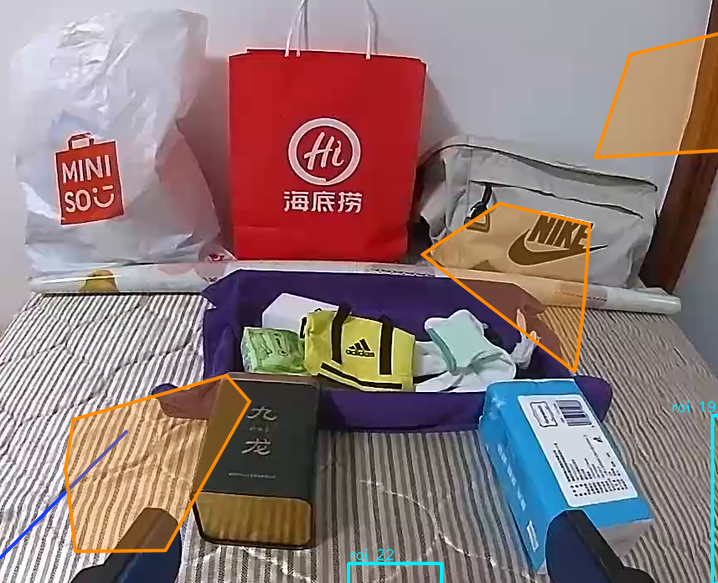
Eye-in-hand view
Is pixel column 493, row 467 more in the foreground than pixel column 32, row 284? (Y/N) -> Y
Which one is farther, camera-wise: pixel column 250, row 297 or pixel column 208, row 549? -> Pixel column 250, row 297
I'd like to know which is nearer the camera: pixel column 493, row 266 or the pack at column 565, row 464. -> The pack at column 565, row 464
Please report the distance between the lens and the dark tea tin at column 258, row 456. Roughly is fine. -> 32 centimeters
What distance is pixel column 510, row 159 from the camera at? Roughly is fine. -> 64 centimeters
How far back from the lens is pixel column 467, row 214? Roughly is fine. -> 65 centimeters
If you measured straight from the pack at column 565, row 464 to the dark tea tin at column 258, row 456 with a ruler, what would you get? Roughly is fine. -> 22 centimeters
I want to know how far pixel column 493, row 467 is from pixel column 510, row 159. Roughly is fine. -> 40 centimeters
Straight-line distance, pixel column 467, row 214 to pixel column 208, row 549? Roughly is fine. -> 50 centimeters
